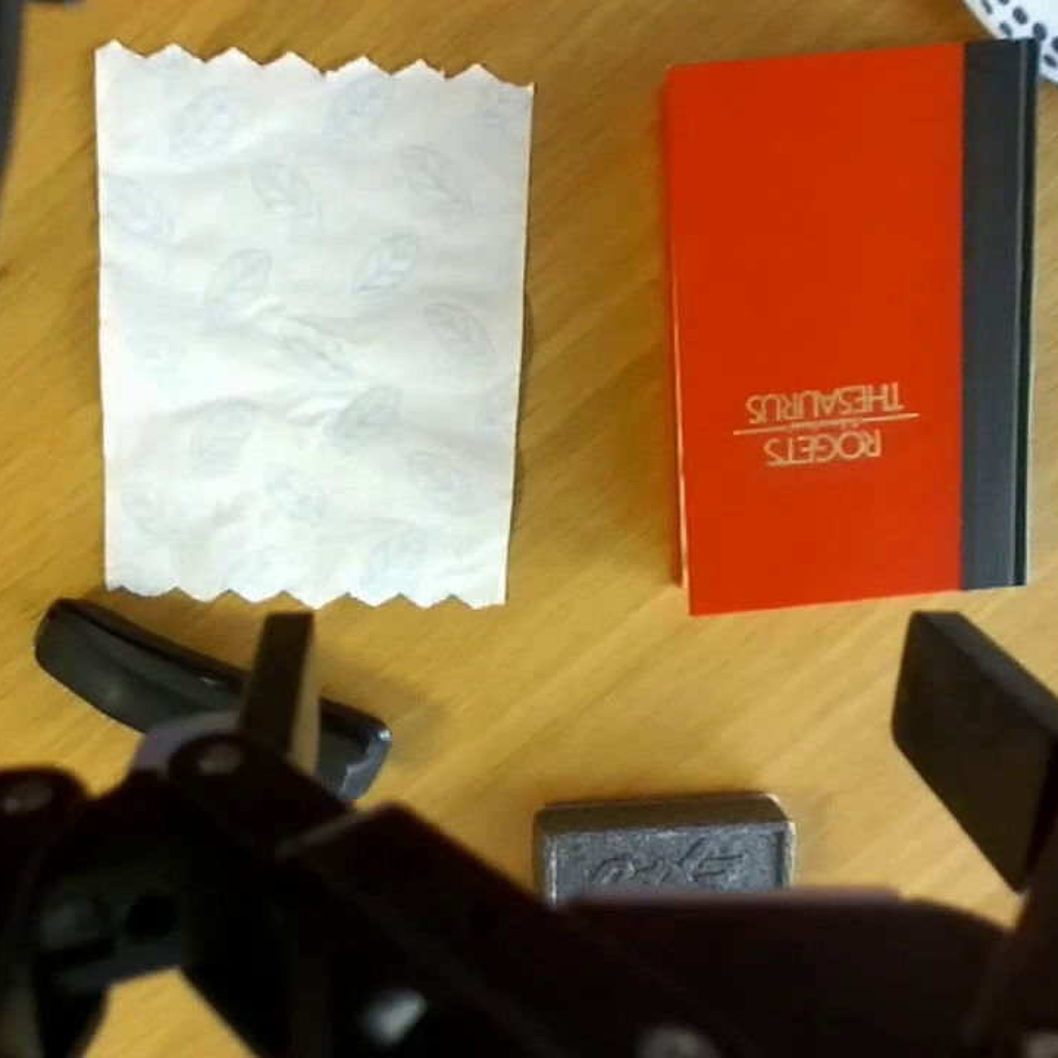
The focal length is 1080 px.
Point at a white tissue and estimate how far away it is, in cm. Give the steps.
Position in the image: (313, 324)
Edge pixels: (99, 320), (524, 336)
Size in the image = √((524 − 99)² + (336 − 320)²) = 425 px
Real size ≈ 19.5 cm
Depth = focal length × real size / size in the image = 1080 × 19.5 / 425 = 49.6 cm
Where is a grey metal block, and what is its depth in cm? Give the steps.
Position in the image: (663, 845)
Edge pixels: (532, 853), (795, 838)
Size in the image = √((795 − 532)² + (853 − 838)²) = 263 px
Real size ≈ 13.2 cm
Depth = focal length × real size / size in the image = 1080 × 13.2 / 263 = 54.2 cm
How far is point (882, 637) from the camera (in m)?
0.543
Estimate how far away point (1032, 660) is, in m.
0.552
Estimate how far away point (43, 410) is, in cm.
49.7
